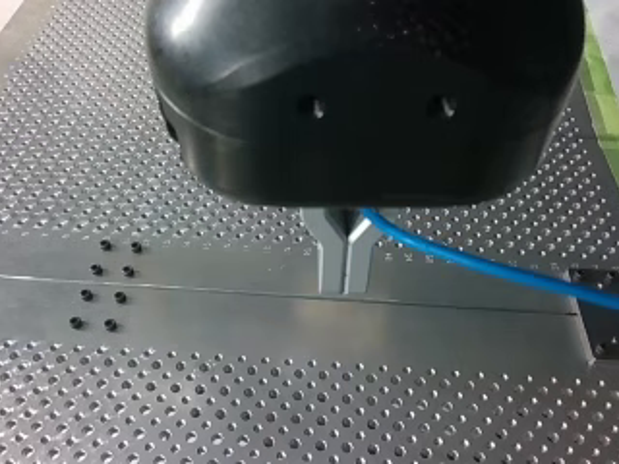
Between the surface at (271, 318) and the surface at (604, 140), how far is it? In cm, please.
46.3 centimetres.

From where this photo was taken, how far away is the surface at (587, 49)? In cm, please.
84.3 centimetres.

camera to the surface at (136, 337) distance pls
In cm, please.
50.4 centimetres.

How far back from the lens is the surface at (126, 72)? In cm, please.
77.2 centimetres.

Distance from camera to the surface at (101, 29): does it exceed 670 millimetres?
Yep.

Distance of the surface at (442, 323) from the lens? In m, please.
0.524 metres.

